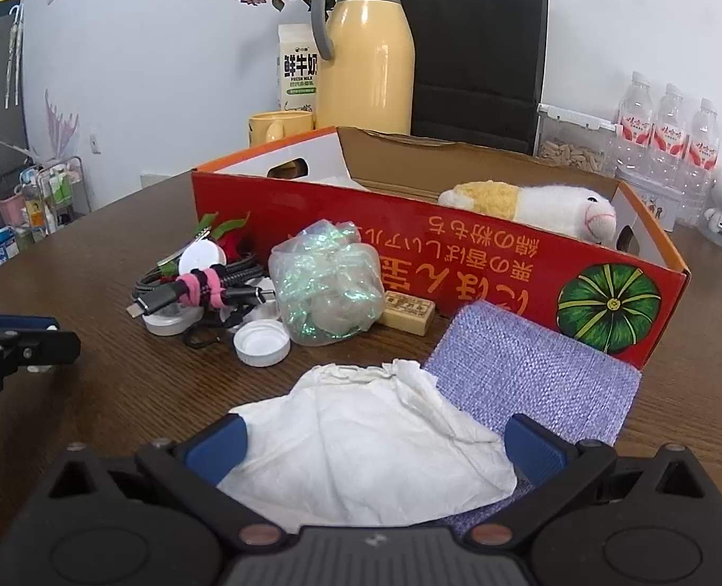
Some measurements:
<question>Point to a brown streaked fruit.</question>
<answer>There isn't a brown streaked fruit in this view.</answer>
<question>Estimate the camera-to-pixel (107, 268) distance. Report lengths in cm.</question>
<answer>approx. 30 cm</answer>
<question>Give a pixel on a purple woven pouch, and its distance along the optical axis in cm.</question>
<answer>(530, 367), 16 cm</answer>
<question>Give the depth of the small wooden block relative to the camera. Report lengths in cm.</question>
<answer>approx. 22 cm</answer>
